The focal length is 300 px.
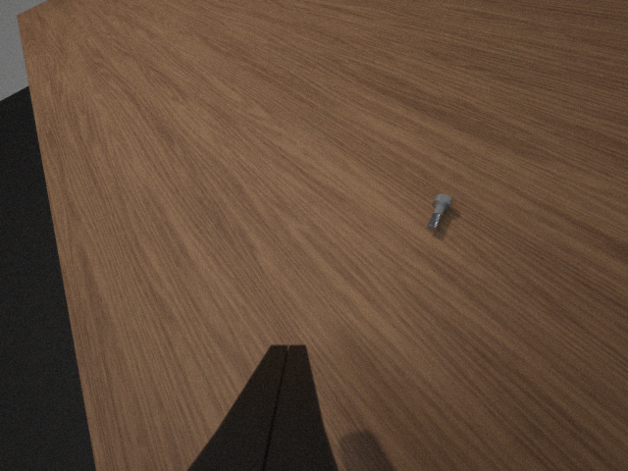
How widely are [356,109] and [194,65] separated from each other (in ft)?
0.901

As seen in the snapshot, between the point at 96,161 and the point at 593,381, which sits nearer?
the point at 593,381

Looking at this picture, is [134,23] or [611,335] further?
[134,23]

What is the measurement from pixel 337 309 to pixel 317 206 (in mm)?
81

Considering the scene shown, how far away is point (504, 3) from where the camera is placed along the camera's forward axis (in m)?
0.319

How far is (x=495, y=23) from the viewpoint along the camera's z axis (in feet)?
0.994

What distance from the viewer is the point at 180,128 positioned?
0.333 metres

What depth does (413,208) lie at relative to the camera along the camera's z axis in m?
0.203

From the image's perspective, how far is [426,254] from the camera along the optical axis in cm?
18.2

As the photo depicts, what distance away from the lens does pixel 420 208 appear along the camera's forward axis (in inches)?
7.94

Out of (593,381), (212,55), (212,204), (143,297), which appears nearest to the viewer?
(593,381)

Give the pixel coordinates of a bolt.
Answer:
(440,208)

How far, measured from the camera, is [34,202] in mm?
1925

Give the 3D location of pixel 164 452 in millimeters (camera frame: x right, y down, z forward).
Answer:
(-77, 112, 156)

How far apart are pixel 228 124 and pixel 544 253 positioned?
0.290 meters

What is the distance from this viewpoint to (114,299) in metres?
0.220

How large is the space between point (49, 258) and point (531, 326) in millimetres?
2076

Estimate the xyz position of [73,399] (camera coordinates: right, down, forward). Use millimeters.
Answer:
(-887, 605, 1113)
